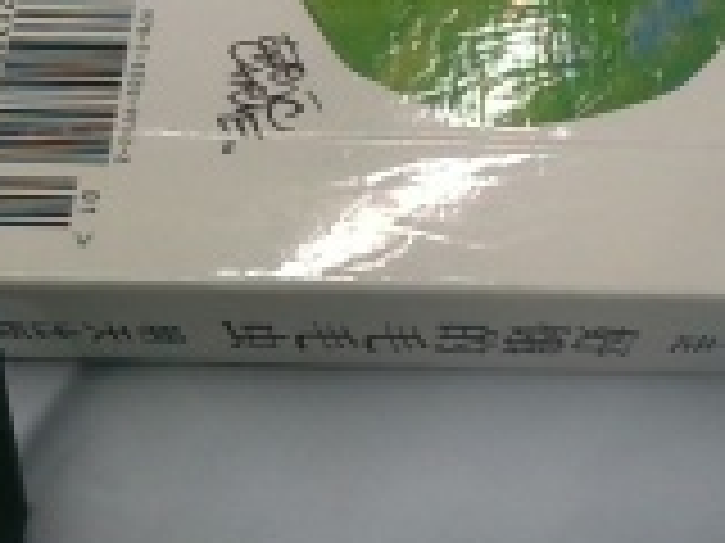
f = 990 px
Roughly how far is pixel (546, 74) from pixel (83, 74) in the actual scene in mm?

46

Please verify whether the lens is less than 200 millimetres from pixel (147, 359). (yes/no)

Yes

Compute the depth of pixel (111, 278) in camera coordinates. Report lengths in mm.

91

